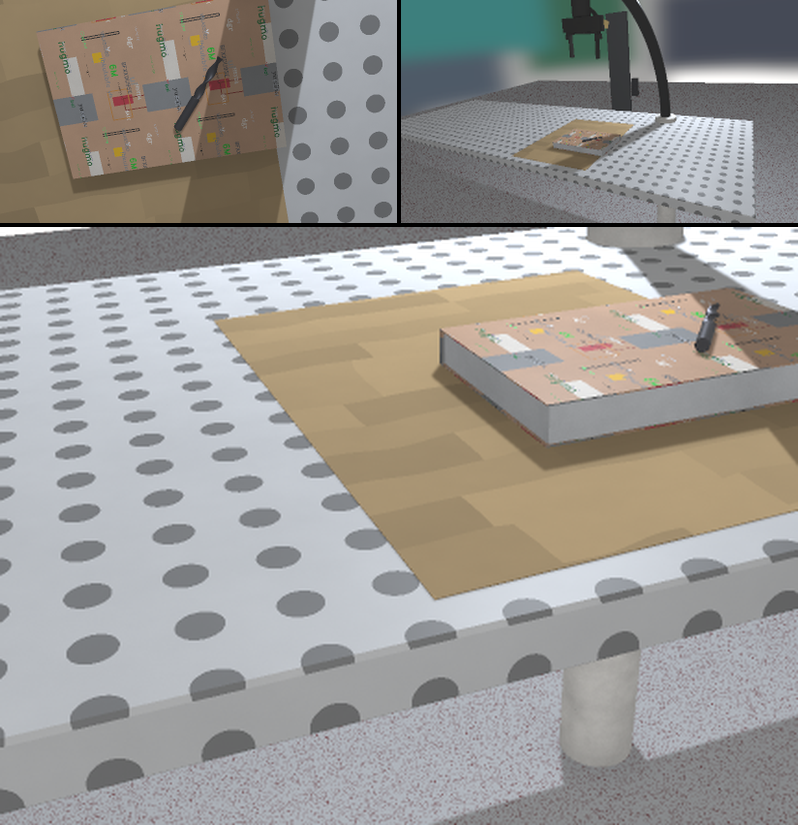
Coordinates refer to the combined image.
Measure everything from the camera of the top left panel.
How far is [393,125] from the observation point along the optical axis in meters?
0.409

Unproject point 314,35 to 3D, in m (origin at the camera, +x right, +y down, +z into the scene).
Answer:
(0.110, -0.071, 0.393)

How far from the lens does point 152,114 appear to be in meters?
0.389

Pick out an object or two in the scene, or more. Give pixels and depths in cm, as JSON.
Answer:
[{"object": "book", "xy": [155, 78], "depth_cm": 38.3}]

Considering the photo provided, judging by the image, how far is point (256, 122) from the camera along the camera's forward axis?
388 mm

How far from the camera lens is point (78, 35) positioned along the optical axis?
37.6 centimetres

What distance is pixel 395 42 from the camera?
393 millimetres

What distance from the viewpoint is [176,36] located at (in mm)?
374

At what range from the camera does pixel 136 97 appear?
38.7cm

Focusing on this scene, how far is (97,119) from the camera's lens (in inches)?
15.44

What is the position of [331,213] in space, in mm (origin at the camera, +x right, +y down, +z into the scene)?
(139, 106, 430)

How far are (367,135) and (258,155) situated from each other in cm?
10.9
